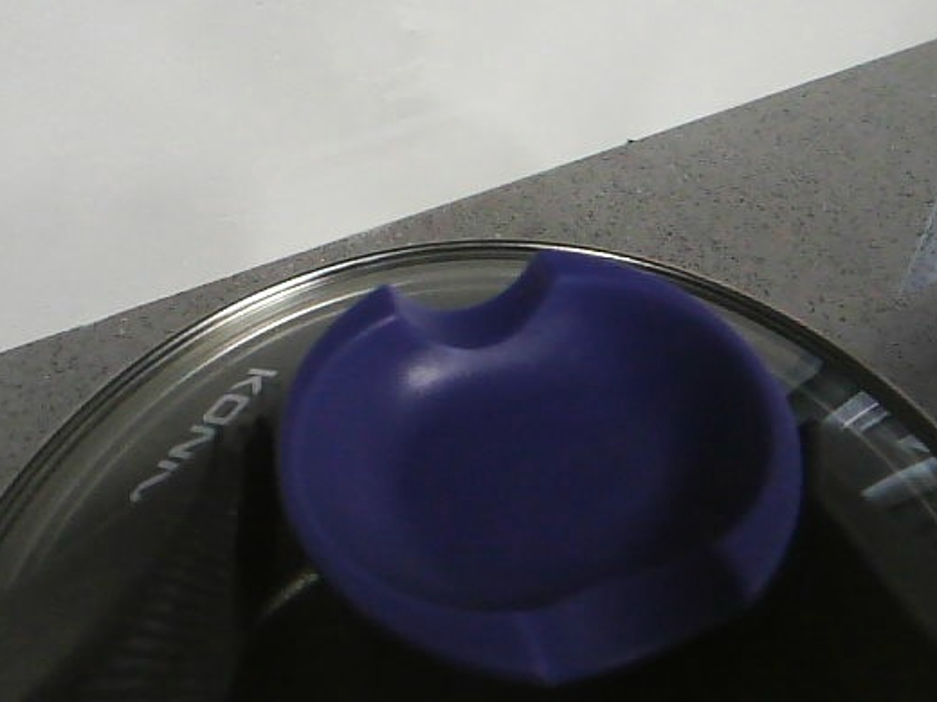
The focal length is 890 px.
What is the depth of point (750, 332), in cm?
19.2
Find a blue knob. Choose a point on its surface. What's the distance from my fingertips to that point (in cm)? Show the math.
Where the fingertips would meet: at (509, 486), depth ≈ 11.6 cm
Blue knob: at (541, 477), depth ≈ 11.2 cm
Ahead = object depth − fingertip depth = 11.2 − 11.6 = -0.4 cm
Right of the fingertips ≈ 0.4 cm
Down from the fingertips ≈ -0.2 cm
Straight-line distance = √(ahead² + right² + down²) = √((-0.4)² + 0.4² + (-0.2)²) = 0.6 cm
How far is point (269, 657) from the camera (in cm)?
13.5
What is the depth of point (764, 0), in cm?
50.7
